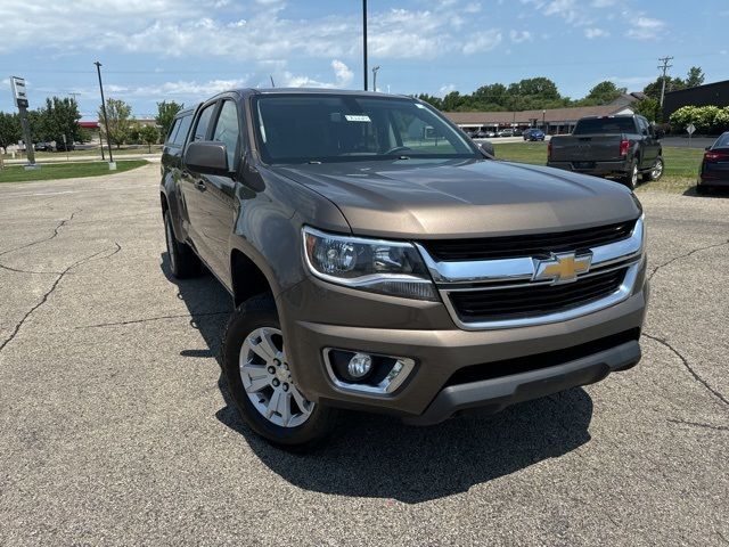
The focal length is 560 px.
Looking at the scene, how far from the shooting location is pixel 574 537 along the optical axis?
2.26 meters

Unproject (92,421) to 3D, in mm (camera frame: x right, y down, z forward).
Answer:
(-1552, 843, 3189)

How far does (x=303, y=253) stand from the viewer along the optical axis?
2.32 metres

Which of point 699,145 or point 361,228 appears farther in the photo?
point 699,145

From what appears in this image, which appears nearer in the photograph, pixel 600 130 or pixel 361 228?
pixel 361 228

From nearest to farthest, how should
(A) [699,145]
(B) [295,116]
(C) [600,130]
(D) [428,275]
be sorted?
(D) [428,275] → (B) [295,116] → (C) [600,130] → (A) [699,145]

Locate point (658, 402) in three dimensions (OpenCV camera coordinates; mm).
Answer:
(1761, 773, 3338)

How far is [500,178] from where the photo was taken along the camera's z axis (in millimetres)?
2805

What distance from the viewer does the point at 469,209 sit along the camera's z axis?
2.25m

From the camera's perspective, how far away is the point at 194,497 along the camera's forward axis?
252 cm

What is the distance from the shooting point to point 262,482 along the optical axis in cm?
262

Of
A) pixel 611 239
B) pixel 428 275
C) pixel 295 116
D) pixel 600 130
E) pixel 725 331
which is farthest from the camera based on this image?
pixel 600 130

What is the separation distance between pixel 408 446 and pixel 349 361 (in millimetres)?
882

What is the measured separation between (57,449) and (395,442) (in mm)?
1761

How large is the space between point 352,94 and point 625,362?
2678 millimetres

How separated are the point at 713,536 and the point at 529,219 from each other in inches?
58.1

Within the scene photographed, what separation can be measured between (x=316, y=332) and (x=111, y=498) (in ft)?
4.08

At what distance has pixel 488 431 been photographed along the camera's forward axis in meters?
3.06

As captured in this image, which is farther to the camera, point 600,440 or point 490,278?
point 600,440

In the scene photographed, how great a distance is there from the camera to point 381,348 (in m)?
2.18

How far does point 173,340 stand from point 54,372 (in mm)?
874

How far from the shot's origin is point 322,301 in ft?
7.32

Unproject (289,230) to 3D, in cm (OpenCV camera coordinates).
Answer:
(-33, -19, 245)
